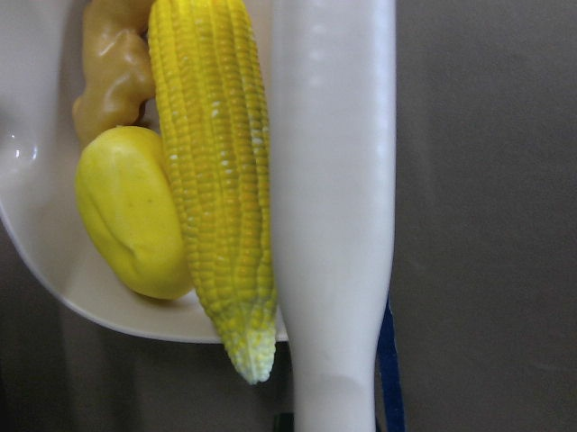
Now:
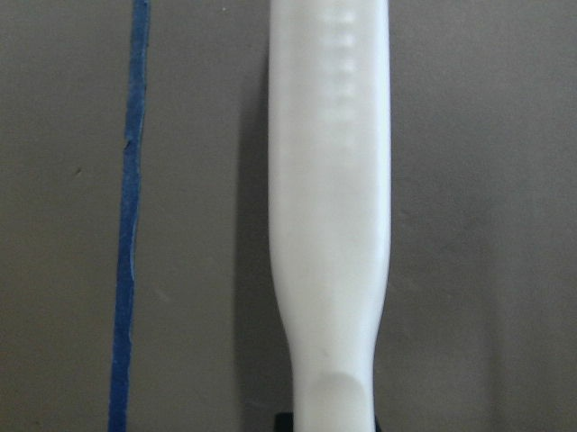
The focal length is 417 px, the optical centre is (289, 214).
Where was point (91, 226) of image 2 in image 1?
hidden
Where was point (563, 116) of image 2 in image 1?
out of view
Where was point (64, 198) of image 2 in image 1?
hidden
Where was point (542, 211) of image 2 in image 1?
out of view
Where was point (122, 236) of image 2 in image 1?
hidden
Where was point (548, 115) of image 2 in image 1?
out of view
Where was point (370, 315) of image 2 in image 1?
moved
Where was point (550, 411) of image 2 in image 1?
out of view
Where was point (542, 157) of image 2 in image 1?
out of view
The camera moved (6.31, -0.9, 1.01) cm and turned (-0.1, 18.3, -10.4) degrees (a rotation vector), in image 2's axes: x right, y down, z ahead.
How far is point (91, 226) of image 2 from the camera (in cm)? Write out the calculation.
Match in image 1: hidden, so can't triangulate
Estimated depth ≈ 21.6 cm
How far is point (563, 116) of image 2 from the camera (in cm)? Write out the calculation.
Match in image 1: out of view, so can't triangulate
Estimated depth ≈ 20.0 cm
